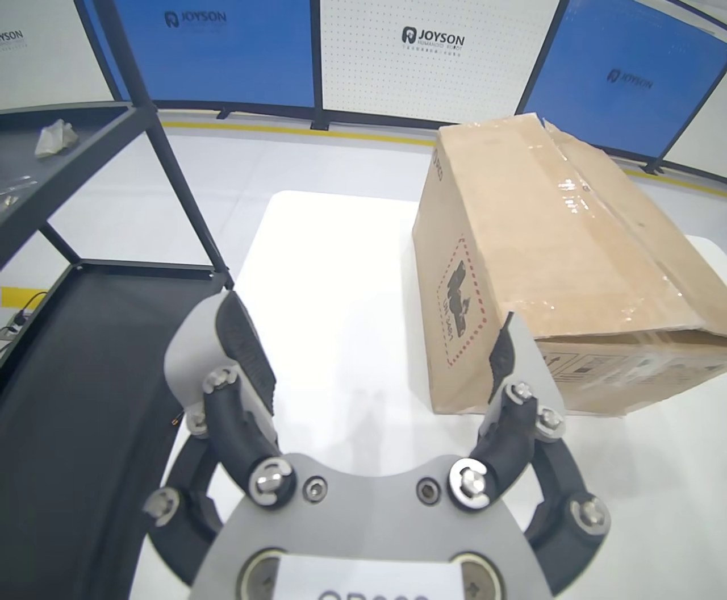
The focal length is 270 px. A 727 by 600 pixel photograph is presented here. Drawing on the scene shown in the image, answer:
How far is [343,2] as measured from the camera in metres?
1.488

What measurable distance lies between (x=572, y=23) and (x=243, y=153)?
2.275 m

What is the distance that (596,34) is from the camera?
1.546 meters

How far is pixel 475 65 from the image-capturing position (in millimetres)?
1759

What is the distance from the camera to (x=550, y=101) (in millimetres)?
1915

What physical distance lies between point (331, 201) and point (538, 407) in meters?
0.481

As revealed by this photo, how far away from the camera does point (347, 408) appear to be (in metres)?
0.286

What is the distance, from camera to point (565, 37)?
158.8 centimetres

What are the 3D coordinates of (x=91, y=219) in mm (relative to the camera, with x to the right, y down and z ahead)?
(-1353, -386, 1226)

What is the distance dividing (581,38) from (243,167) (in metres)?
2.351

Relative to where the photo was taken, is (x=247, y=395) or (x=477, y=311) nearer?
(x=247, y=395)

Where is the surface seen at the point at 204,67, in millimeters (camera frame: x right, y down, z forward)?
(-1131, -1563, 1718)

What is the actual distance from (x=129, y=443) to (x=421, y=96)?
2.400 m

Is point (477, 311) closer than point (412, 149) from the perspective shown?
Yes

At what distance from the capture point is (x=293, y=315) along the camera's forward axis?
347mm

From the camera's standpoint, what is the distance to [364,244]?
43.6cm

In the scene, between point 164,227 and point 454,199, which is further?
point 164,227
